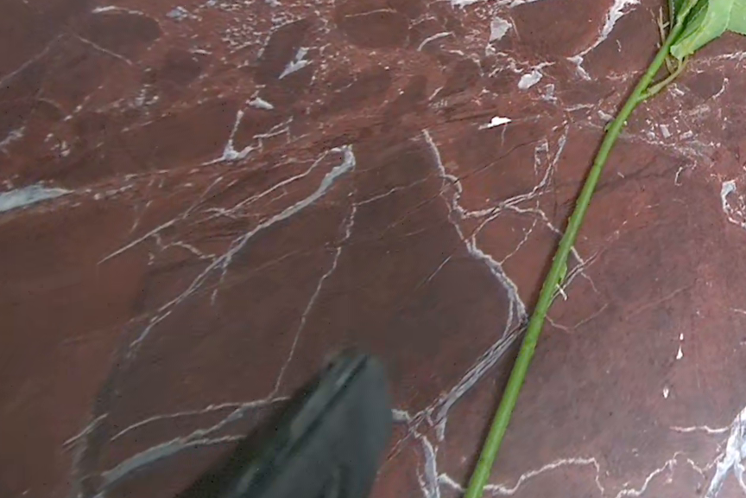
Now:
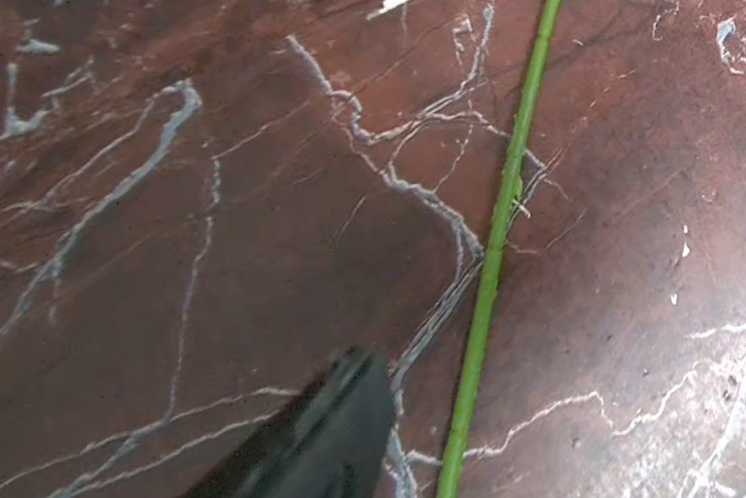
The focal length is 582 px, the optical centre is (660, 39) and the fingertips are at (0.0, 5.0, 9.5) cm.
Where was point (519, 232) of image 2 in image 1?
[556, 309]
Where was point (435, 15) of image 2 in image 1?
[525, 135]
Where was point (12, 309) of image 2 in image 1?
[188, 284]
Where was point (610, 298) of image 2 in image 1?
[616, 380]
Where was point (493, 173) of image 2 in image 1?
[545, 259]
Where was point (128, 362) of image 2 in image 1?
[255, 346]
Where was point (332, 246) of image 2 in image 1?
[419, 289]
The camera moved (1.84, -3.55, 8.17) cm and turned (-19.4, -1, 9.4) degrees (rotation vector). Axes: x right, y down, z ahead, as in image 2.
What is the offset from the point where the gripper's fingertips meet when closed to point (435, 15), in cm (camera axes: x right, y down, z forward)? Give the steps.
In image 1: (525, 135)
Lens distortion: small
Without the rotation = (525, 135) rotated by (19.4, 1, -9.4) degrees = (537, -43)
Shift in x = 537 − 435 = 102 px
Pixels from centre = 537 − 660 = -123 px
Depth = (focal length × move right − pixels from centre × move ahead) ÷ shift = (582 × 1.84 − (-123) × 8.17) ÷ 102 = (1070.88 − (-1004.91)) ÷ 102 = 2075.79 ÷ 102 = 20.4 cm
Right of the camera = (x − centre x) × depth ÷ focal length = (435 − 660) × 20.4 ÷ 582 = -7.9 cm
Down from the camera = (y − centre y) × depth ÷ focal length = (15 − 39) × 20.4 ÷ 582 = -0.8 cm
Offset = (right, down, depth) − fingertips = (-7.9, -0.8, 20.4) − (0.0, 5.0, 9.5) = (-7.9, -5.8, 10.9) cm
Between the fingers? no
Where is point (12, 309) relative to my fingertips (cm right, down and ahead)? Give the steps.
In image 1: (188, 284)
Lens distortion: small
Without the rotation = (188, 284) rotated by (19.4, 1, -9.4) degrees = (274, 136)
Shift in x = 274 − 12 = 262 px
Pixels from centre = 274 − 660 = -386 px
Depth = (focal length × move right − pixels from centre × move ahead) ÷ shift = (582 × 1.84 − (-386) × 8.17) ÷ 262 = (1070.88 − (-3153.62)) ÷ 262 = 4224.5 ÷ 262 = 16.1 cm
Right of the camera ≈ -18.0 cm
Down from the camera ≈ 7.0 cm
Offset = (right, down, depth) − fingertips = (-18.0, 7.0, 16.1) − (0.0, 5.0, 9.5) = (-18.0, 2.0, 6.6) cm
Between the fingers? no
